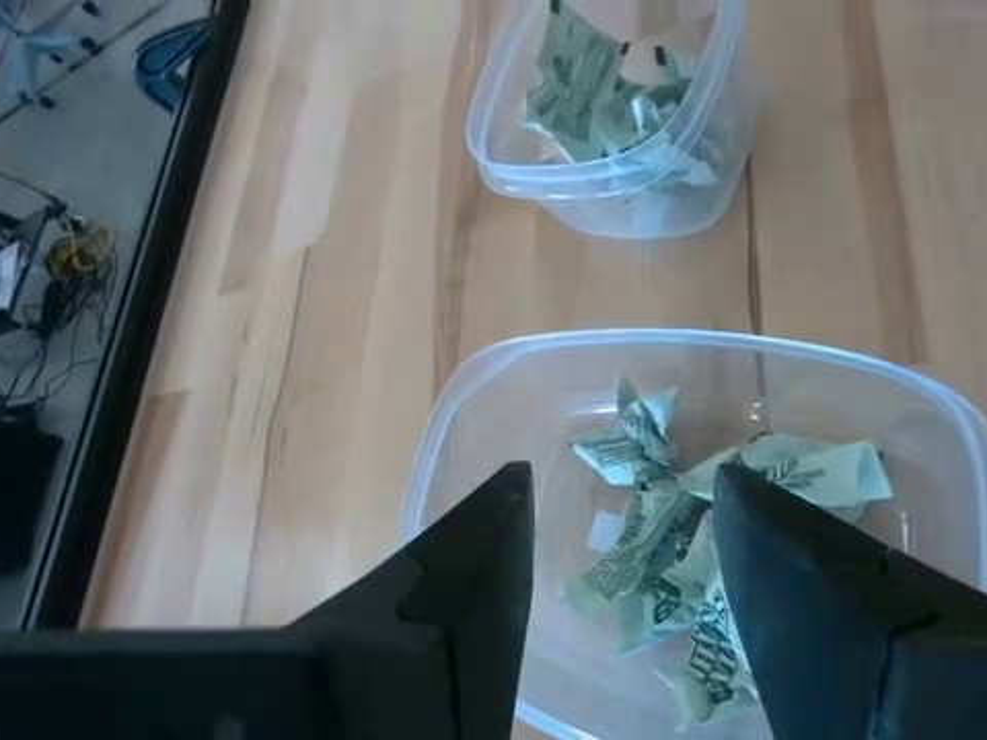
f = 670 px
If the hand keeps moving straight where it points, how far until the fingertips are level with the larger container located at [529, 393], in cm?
Roughly 12.8 cm.
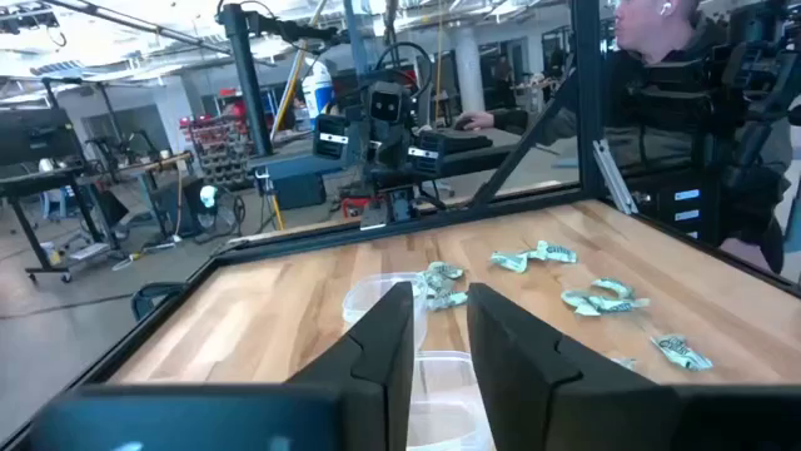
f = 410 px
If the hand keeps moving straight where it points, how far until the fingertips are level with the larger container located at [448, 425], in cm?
Roughly 10.4 cm.
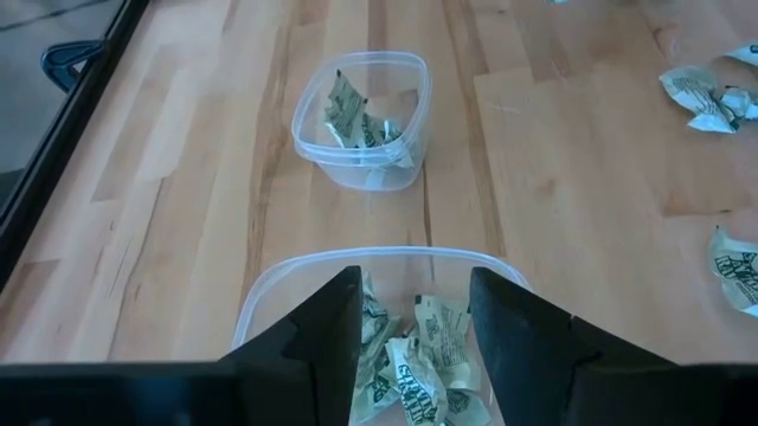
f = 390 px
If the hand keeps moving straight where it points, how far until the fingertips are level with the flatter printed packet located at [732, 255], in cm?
Roughly 7.7 cm.
